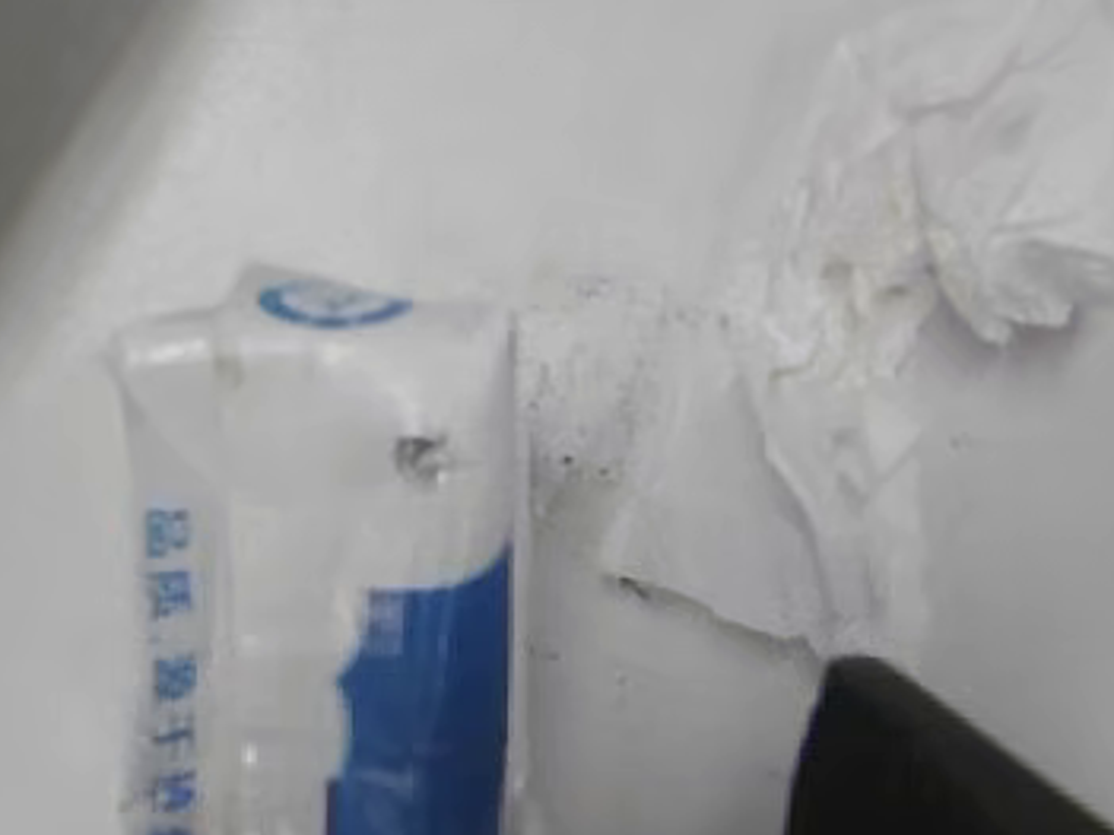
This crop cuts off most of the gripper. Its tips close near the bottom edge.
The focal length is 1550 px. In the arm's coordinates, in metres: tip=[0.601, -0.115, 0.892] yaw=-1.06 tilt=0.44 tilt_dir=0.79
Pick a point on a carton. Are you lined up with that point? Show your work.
Carton: at (315, 788)
Spot straight below the gripper: (362, 782)
Gap right in the image ≈ -0.004 m
Gap up in the image ≈ -0.001 m
Image right, in the arm's axes = (cos(yaw), sin(yaw)) = (cos(-1.06), sin(-1.06)) = (0.489, -0.872)
Image up, in the arm's axes = (-sin(yaw), cos(yaw)) = (0.872, 0.489)
Move = gap right × image right + gap up × image up = -0.004 × (0.489, -0.872) + (-0.001) × (0.872, 0.489) = (-0.003, 0.003) m
Goal = tip + move = (0.601, -0.115) + (-0.003, 0.003) = (0.598, -0.112) m
Distance to move = √((-0.003)² + 0.003²) = 0.004 m
Lined up (within 0.02 m)? 0.004 < 0.02, so yes
